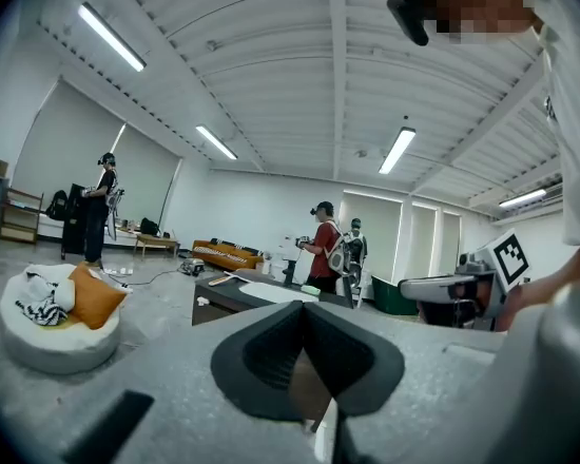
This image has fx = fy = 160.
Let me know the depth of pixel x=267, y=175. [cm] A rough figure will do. 426 cm or so.
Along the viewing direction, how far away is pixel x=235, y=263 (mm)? Roughly 3480 mm from the viewpoint.
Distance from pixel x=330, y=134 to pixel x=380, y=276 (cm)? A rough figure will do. Roughly 337 cm.
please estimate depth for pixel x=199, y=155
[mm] It's 4150 mm away.
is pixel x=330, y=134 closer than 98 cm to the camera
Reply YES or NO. NO.
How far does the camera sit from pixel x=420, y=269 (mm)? I'd estimate 3223 mm.
